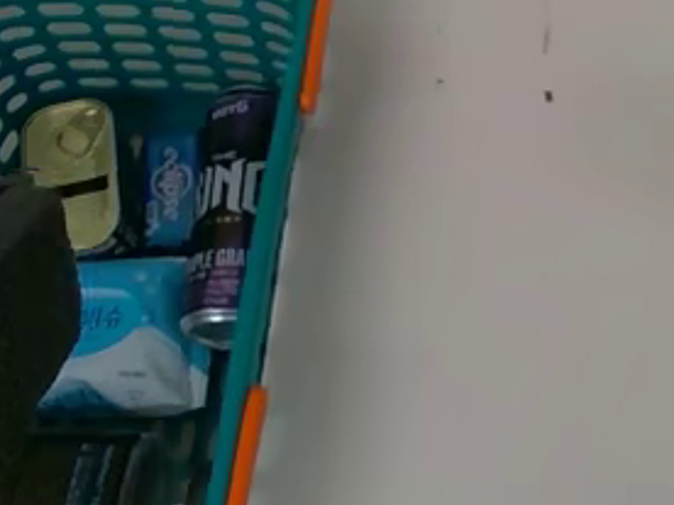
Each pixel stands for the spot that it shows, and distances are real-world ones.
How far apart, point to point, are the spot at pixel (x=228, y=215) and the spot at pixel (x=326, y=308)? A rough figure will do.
13 cm
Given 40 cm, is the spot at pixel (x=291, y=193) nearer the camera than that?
no
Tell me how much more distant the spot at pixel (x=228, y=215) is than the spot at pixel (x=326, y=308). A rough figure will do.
10 cm
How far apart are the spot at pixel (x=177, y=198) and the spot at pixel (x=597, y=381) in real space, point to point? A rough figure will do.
30 cm
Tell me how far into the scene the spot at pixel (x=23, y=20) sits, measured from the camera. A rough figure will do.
60 cm
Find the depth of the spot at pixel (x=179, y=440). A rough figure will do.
60 cm
